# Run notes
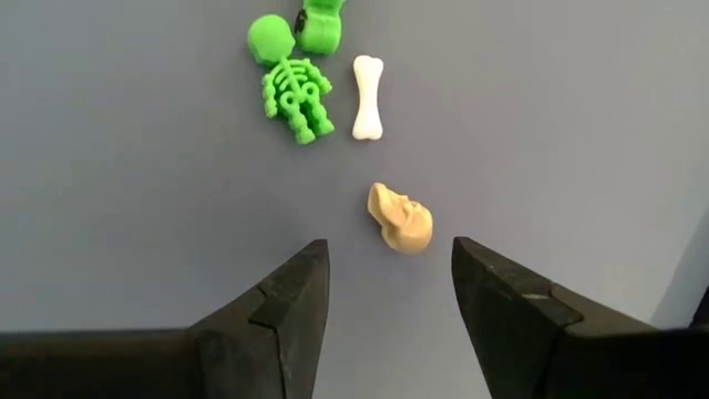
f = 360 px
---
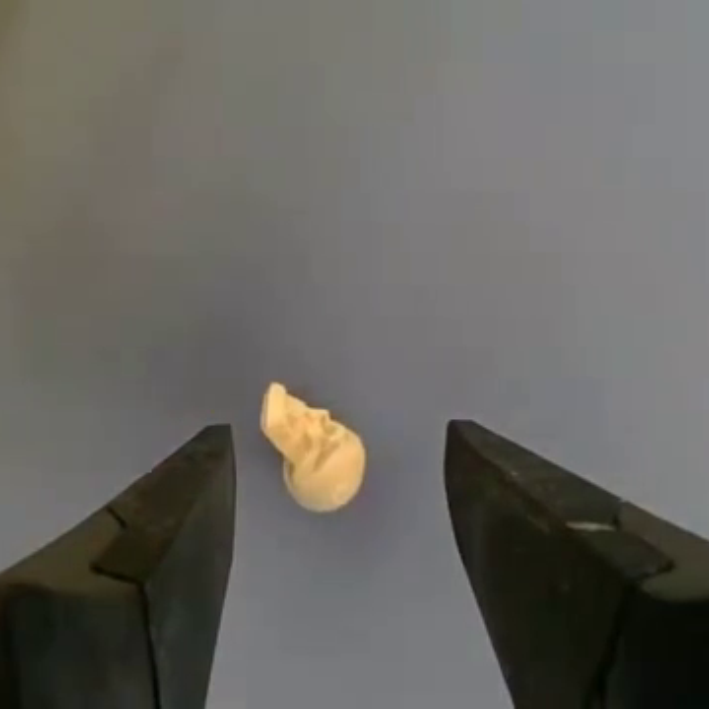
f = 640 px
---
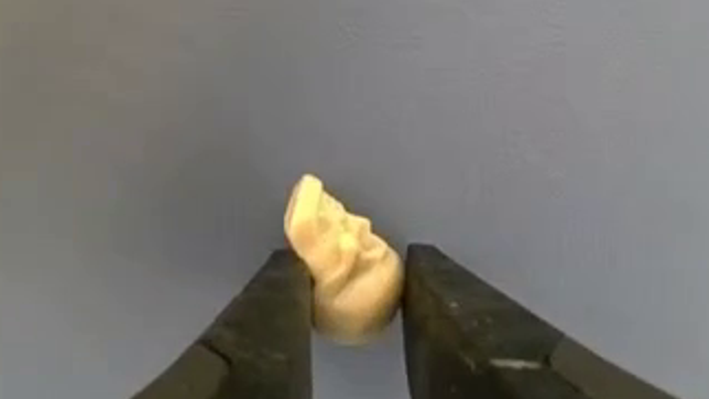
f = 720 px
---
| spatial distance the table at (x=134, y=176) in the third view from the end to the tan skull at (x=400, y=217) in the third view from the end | 75mm |
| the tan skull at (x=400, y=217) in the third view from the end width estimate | 16mm |
